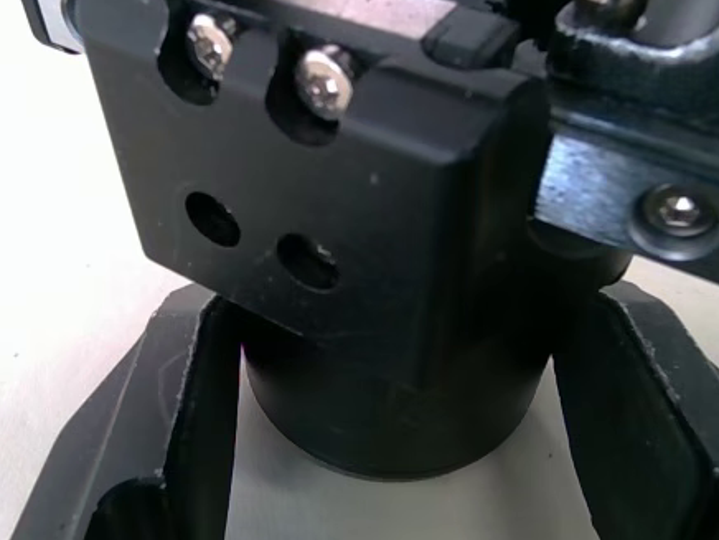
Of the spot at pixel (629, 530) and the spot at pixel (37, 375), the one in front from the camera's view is the spot at pixel (629, 530).
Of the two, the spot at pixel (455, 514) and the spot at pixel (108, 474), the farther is the spot at pixel (455, 514).
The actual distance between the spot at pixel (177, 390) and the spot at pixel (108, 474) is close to 1.0 cm.
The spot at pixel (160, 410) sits 6.3 cm from the camera.
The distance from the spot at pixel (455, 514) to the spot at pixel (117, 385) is 5.0 cm.
